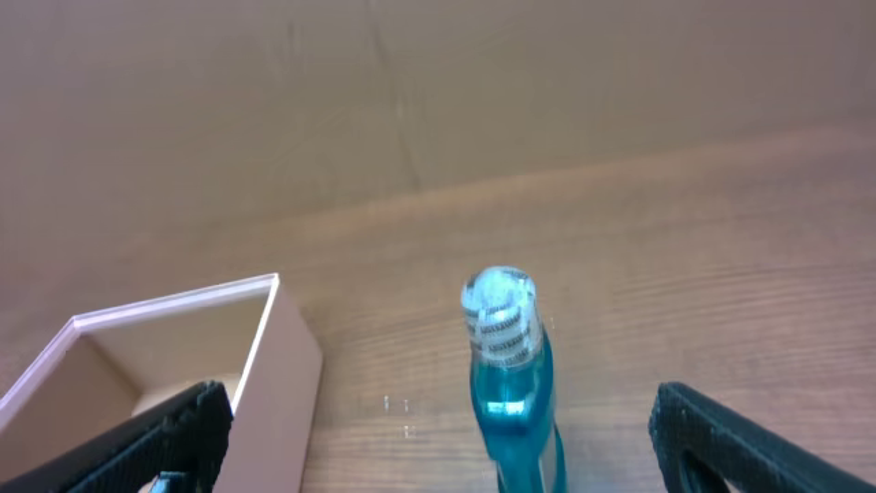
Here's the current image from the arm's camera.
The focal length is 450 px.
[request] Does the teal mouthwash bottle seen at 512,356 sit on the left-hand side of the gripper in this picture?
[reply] no
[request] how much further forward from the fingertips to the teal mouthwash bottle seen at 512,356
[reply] around 7.7 cm
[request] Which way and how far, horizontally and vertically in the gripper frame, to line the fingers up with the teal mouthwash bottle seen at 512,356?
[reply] 3.2 cm right / 4.8 cm down
